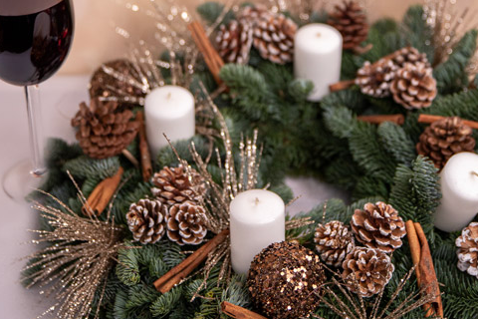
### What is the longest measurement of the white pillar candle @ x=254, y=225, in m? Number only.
0.076

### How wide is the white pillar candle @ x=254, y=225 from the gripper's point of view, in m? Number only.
0.051

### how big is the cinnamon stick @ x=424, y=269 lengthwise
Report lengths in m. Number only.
0.089

